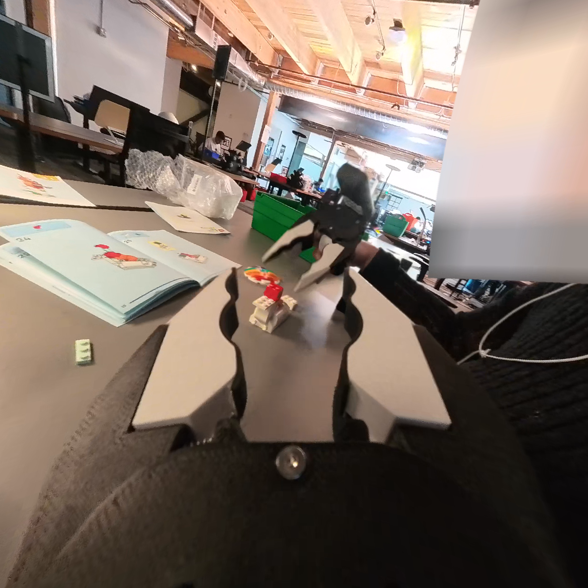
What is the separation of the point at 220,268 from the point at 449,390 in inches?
15.23

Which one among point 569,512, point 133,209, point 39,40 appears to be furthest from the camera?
point 39,40

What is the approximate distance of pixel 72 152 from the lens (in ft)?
9.940

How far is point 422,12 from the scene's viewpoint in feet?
10.721

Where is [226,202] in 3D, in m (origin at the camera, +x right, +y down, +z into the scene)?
(-0.176, -0.238, 0.639)

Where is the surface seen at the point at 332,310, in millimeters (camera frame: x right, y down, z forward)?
(66, 28, 424)

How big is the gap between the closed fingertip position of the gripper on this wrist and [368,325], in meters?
0.071

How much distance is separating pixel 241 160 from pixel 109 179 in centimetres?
201.3

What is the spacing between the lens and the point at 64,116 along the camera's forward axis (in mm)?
3486

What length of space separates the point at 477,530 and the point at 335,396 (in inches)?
8.26

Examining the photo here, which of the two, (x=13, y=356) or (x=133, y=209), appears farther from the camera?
(x=133, y=209)

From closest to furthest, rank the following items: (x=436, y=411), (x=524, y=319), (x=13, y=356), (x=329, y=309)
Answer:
1. (x=436, y=411)
2. (x=13, y=356)
3. (x=524, y=319)
4. (x=329, y=309)

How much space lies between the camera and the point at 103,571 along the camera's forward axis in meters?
0.038

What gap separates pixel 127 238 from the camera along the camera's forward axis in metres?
0.374

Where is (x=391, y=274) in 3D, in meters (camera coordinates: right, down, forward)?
(0.165, -0.033, 0.418)

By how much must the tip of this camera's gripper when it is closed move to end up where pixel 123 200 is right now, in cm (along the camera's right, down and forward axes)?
(-37.3, -18.9, 38.8)

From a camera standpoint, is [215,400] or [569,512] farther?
[569,512]

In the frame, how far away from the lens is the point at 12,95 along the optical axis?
162.43 inches

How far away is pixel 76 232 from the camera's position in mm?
293

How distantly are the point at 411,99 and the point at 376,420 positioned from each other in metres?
6.257

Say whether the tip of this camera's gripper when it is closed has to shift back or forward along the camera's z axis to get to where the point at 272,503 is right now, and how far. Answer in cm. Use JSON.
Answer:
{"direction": "back", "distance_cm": 10.8}

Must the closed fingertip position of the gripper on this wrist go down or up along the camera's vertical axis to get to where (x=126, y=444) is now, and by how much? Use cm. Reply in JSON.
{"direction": "down", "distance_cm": 4.9}

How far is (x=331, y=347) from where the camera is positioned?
32.1 centimetres

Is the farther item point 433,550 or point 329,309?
point 329,309

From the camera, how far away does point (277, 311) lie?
0.312m

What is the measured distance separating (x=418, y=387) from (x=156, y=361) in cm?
7.8

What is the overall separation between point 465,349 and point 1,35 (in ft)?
7.909
